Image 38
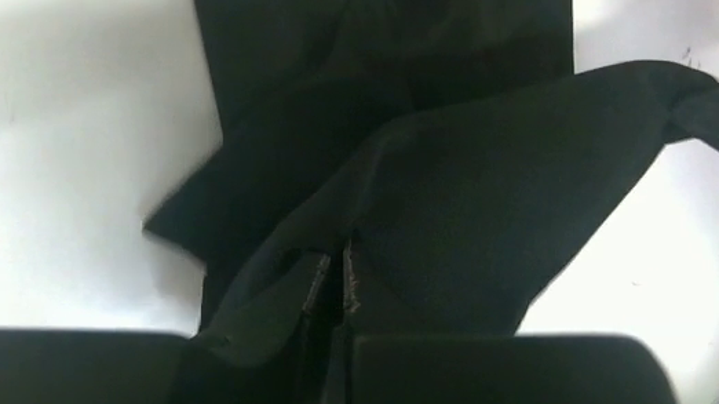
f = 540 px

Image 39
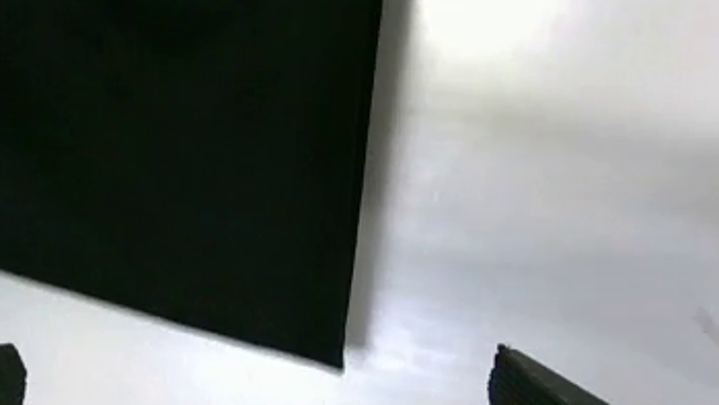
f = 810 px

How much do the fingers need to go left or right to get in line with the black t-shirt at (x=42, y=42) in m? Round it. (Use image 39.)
left 0.06
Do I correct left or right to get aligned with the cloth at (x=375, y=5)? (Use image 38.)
right
